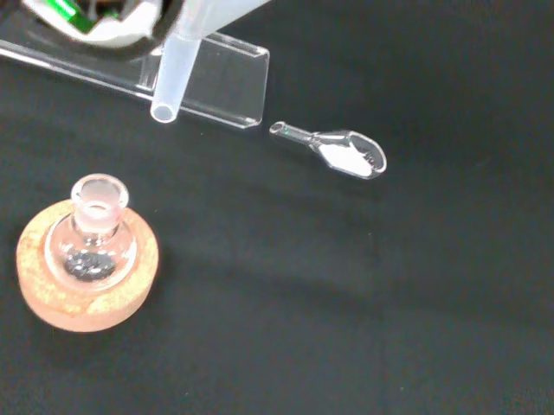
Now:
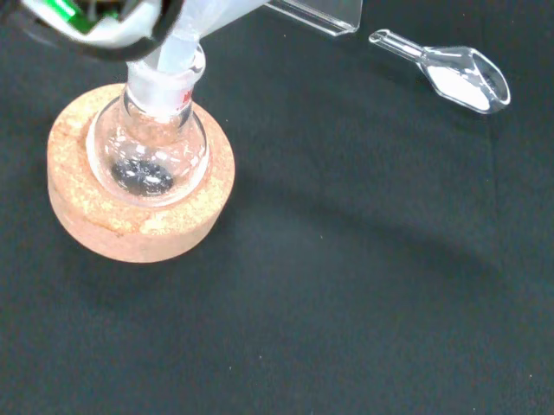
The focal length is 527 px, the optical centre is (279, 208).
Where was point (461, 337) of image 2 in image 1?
[345, 361]
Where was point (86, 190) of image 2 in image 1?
[46, 286]
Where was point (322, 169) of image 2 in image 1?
[234, 240]
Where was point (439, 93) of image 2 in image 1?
[330, 166]
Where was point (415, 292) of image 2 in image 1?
[309, 330]
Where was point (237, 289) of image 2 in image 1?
[167, 343]
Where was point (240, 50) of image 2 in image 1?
[165, 151]
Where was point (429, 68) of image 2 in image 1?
[321, 147]
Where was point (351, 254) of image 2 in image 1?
[257, 306]
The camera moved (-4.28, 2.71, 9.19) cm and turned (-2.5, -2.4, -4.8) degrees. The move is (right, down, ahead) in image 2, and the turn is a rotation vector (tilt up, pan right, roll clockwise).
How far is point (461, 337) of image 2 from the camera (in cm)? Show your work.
Same point in image 1: (345, 361)
Lens distortion: small
With the camera's turn undone = (345, 361) rotated by (2.5, 2.4, 4.8) degrees = (355, 343)
Parallax in x = 355 - 461 = -106 px
Pixels from centre = 355 - 279 = 76 px
Depth = (focal length * move right - pixels from centre * move ahead) / parallax = (527 * (-4.28) - 76 * 9.19) / (-106) = (-2255.56 - 698.44) / (-106) = -2954 / (-106) = 27.9 cm
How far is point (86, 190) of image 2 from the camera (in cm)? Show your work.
Same point in image 1: (46, 286)
Lens distortion: small
With the camera's turn undone = (46, 286) rotated by (2.5, 2.4, 4.8) degrees = (68, 243)
Parallax in y = 243 - 190 = 53 px
Pixels from centre = 243 - 208 = 35 px
Depth = (focal length * move down - pixels from centre * move ahead) / parallax = (527 * 2.71 - 35 * 9.19) / 53 = (1428.17 - 321.65) / 53 = 1106.52 / 53 = 20.9 cm
